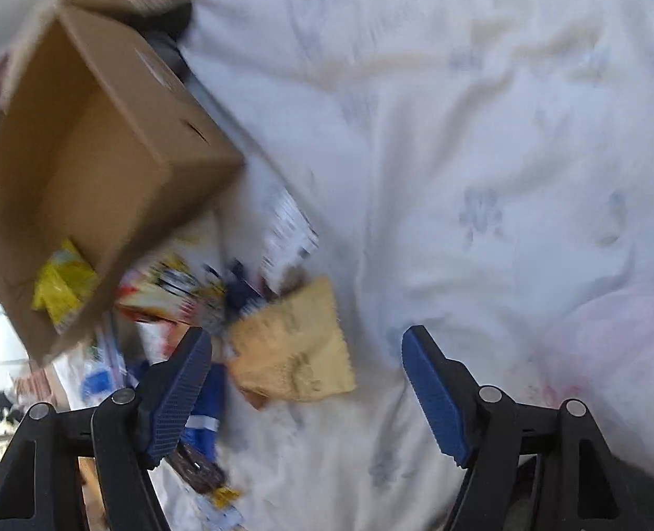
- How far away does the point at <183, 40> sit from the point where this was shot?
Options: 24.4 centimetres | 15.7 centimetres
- 24.4 centimetres
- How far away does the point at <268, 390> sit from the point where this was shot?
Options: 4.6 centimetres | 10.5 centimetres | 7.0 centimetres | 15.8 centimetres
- 15.8 centimetres
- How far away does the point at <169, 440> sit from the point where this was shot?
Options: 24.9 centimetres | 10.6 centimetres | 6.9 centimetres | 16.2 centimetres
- 6.9 centimetres
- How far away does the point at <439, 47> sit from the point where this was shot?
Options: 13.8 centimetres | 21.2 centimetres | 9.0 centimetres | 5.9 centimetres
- 13.8 centimetres
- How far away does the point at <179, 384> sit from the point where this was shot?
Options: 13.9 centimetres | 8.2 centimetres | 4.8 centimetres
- 8.2 centimetres
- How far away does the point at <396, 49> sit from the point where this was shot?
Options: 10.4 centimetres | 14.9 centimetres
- 14.9 centimetres
